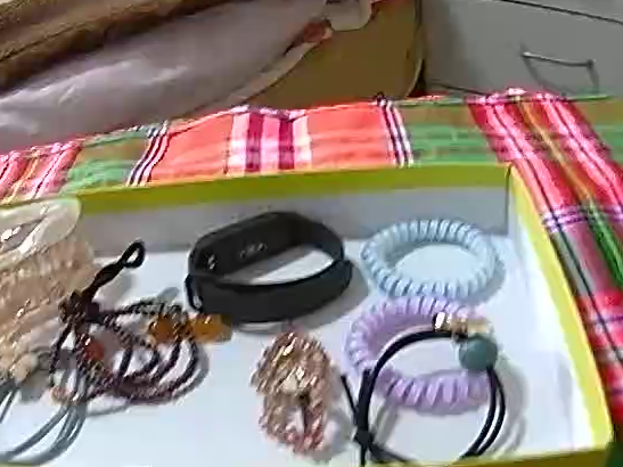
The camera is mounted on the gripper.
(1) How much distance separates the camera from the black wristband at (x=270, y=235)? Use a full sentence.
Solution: The black wristband at (x=270, y=235) sits 29.8 cm from the camera.
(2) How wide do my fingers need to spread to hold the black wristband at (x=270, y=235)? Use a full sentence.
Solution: Side to side, the width of the black wristband at (x=270, y=235) is about 7.0 cm.
